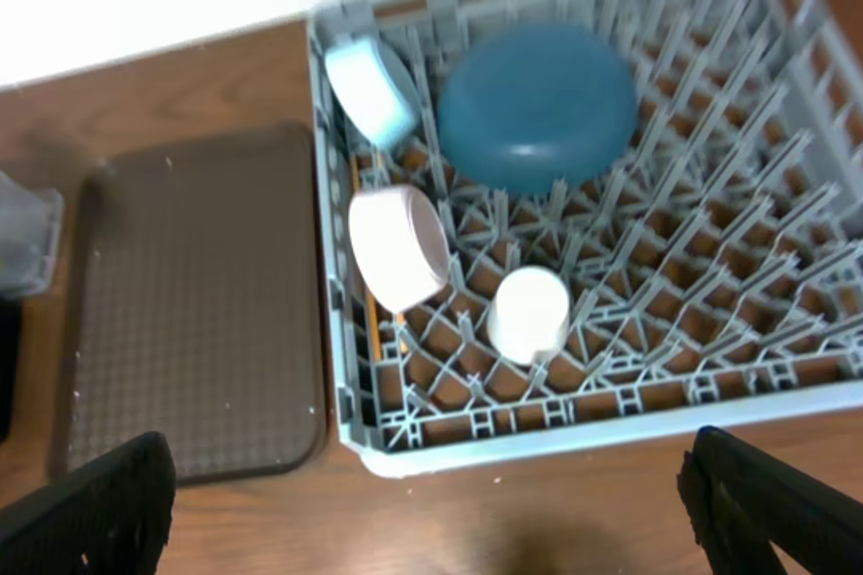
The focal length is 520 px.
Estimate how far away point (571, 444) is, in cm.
44.9
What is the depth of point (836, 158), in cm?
46.3
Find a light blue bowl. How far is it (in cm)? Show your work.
Location: (537, 98)
Edge pixels: (439, 132), (632, 84)
Size in pixels = √((632 − 439)² + (132 − 84)²) = 199 px
Physical size ≈ 18.1 cm
Depth = focal length × physical size ÷ size in pixels = 520 × 18.1 ÷ 199 = 47.3 cm
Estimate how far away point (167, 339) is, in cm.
56.7
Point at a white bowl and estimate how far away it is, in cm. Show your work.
Location: (369, 77)
Edge pixels: (344, 43), (405, 134)
Size in pixels = √((405 − 344)² + (134 − 43)²) = 110 px
Physical size ≈ 10.4 cm
Depth = focal length × physical size ÷ size in pixels = 520 × 10.4 ÷ 110 = 49.2 cm
